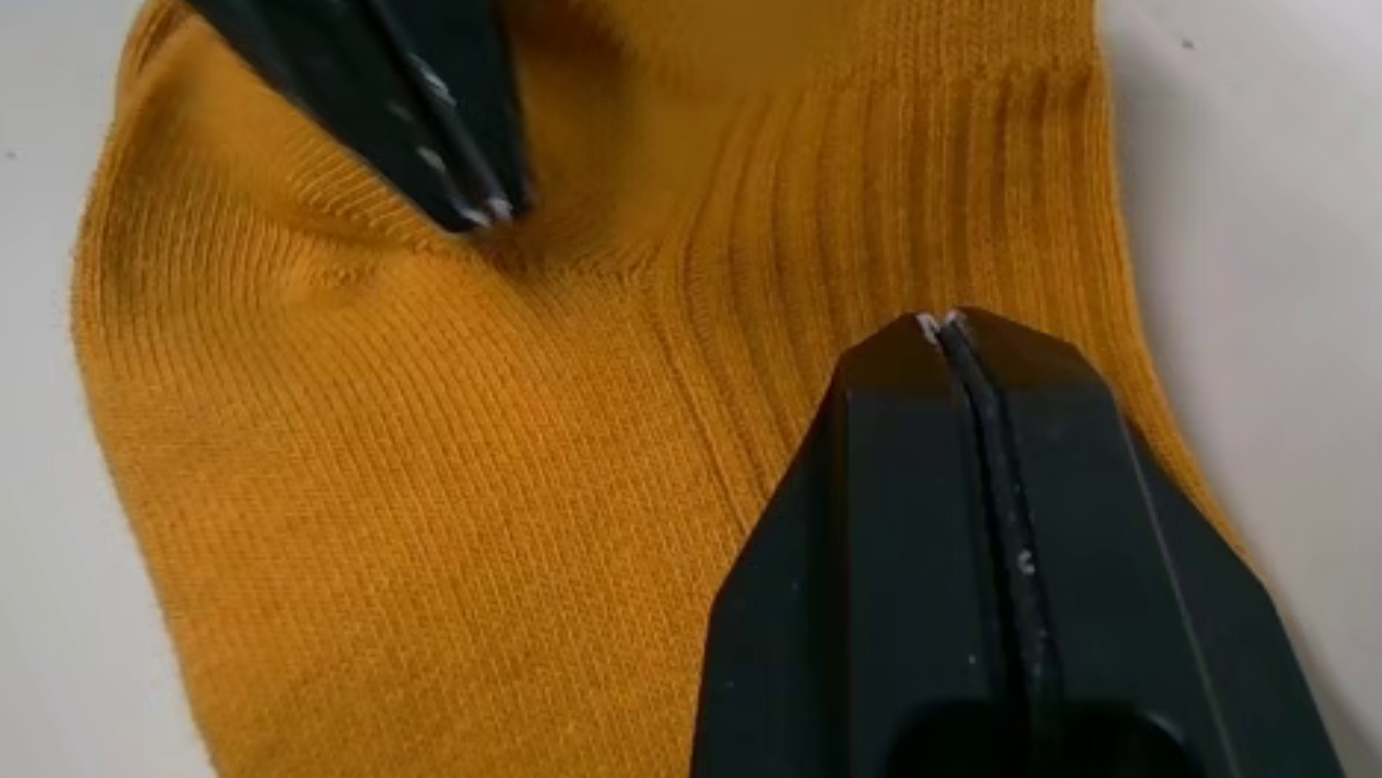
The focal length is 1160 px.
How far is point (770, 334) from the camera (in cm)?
10.4
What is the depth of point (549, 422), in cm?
10.5
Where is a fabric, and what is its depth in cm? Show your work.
Pixel: (449, 481)
Edges: (97, 433), (1120, 227)
Span in the image = sqrt((1120 - 97)^2 + (433 - 227)^2) = 1044 px
Actual span: about 10.0 cm
Distance from the camera = focal length * actual span / span in the image = 1160 * 10.0 / 1044 = 11.1 cm
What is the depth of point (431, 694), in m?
0.095
